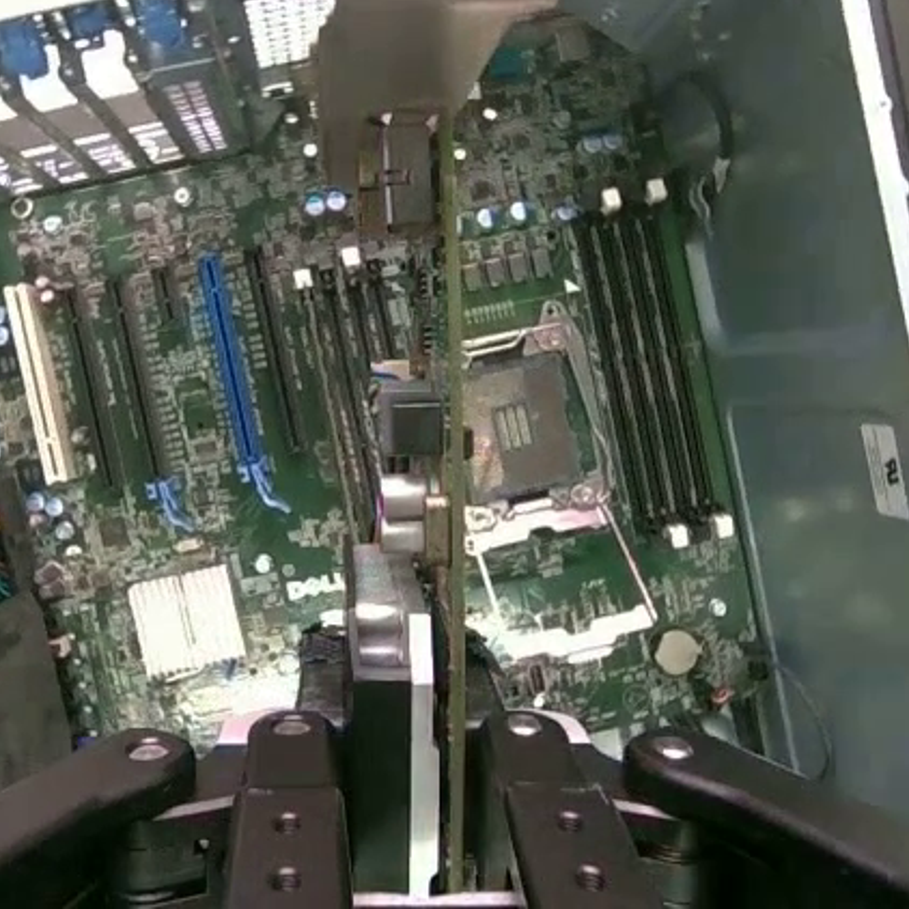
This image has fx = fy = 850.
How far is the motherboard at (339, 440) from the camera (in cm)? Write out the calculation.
Physical size ≈ 30.3 cm
Edge pixels: (29, 523), (700, 345)
Size in pixels = √((700 − 29)² + (523 − 345)²) = 694 px
Distance from the camera = focal length × physical size / size in pixels = 850 × 30.3 / 694 = 37.1 cm
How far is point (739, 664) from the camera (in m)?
0.38
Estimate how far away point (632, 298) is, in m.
0.37
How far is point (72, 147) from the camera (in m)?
0.32
